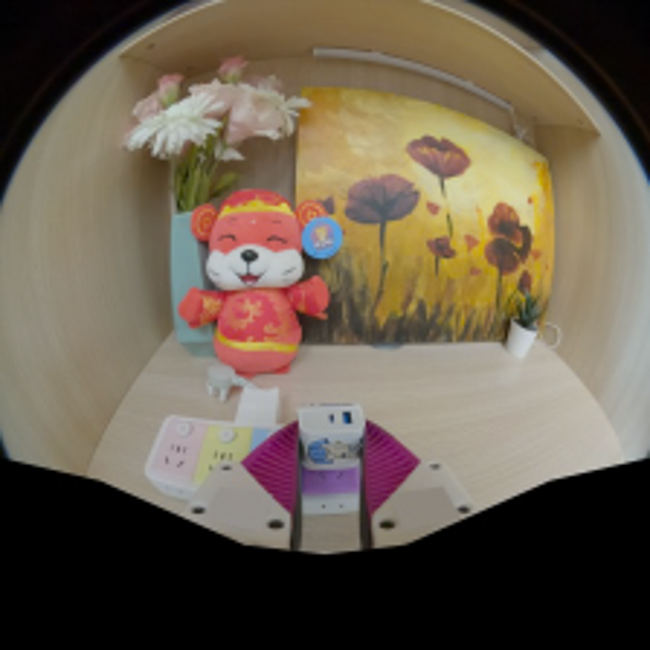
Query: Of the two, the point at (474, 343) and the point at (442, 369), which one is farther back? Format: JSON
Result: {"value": "point at (474, 343)"}
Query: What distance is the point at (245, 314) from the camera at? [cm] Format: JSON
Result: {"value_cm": 27.3}
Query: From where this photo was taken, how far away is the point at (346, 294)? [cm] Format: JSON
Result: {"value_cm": 34.7}
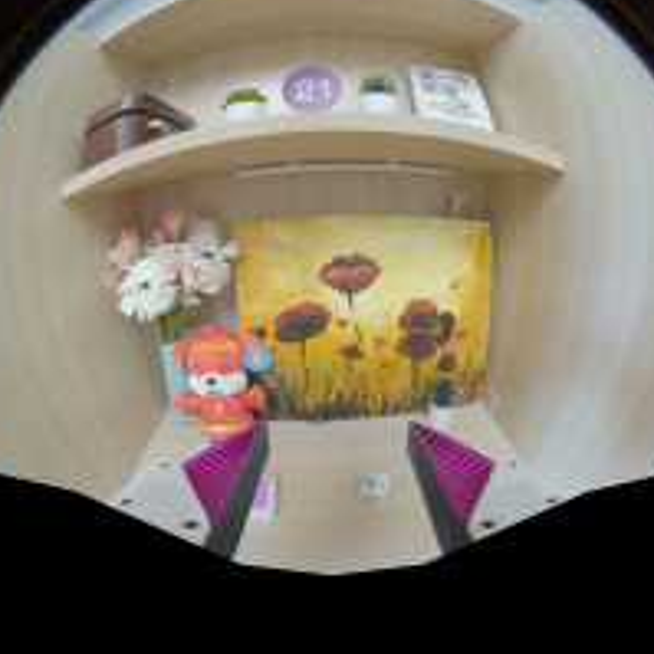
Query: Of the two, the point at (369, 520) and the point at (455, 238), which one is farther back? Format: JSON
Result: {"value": "point at (455, 238)"}
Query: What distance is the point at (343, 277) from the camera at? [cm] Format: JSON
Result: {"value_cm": 50.8}
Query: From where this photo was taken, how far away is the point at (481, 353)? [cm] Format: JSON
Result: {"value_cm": 54.4}
